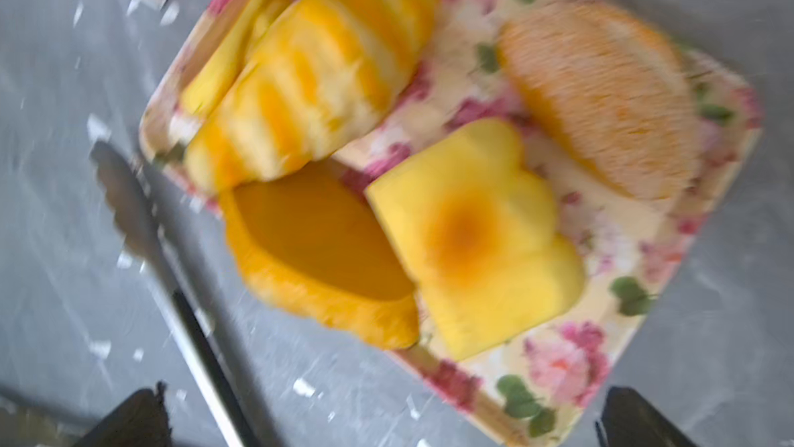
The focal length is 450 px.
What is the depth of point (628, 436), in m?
0.084
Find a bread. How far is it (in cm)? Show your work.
Pixel: (593, 68)
Opposite edges: (558, 142), (664, 36)
Size in the image = sqrt((664 - 558)**2 + (142 - 36)**2) = 150 px
Real size ~ 6.8 cm
Depth = focal length * real size / size in the image = 450 * 6.8 / 150 = 20.4 cm
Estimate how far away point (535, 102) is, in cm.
22.3
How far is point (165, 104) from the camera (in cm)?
30.2
